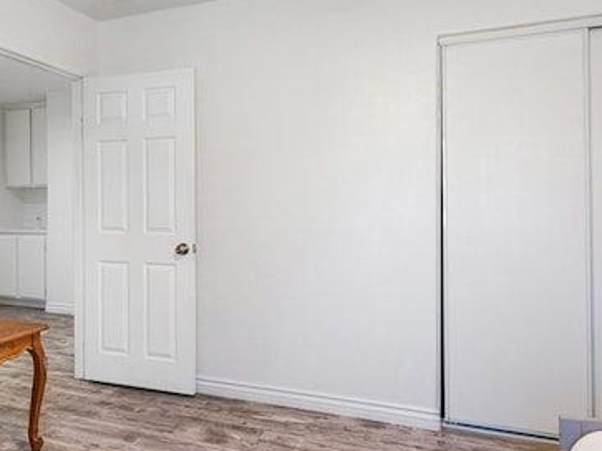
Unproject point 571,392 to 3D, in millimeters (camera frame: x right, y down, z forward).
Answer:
(1355, 848, 2777)

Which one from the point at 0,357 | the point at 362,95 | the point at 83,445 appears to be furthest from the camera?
the point at 362,95

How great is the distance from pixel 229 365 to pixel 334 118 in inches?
67.3

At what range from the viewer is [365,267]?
9.85ft

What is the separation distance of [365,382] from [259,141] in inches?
62.6

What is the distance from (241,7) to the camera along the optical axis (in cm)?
314

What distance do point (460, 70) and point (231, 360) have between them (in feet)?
7.28

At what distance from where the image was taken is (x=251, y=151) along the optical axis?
3.17m

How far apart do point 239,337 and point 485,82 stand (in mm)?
2083

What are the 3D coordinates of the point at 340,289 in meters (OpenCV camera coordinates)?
(0.22, 0.38, 3.05)

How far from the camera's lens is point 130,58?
11.1 feet

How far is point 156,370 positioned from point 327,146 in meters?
1.84

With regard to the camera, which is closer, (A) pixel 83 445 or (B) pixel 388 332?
(A) pixel 83 445

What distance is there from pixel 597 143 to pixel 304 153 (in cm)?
150

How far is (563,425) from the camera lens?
1.64 meters

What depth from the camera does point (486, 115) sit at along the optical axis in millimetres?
2840

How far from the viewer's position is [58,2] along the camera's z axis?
302 centimetres

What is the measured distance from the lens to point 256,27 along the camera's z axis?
3.12 meters

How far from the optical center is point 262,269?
3.17 metres

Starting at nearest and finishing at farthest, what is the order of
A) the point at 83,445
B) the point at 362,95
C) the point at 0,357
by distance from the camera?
the point at 0,357 < the point at 83,445 < the point at 362,95

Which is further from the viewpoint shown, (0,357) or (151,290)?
(151,290)

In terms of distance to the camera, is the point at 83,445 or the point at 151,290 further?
the point at 151,290

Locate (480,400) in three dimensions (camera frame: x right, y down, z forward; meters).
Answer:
(0.95, 0.95, 2.90)
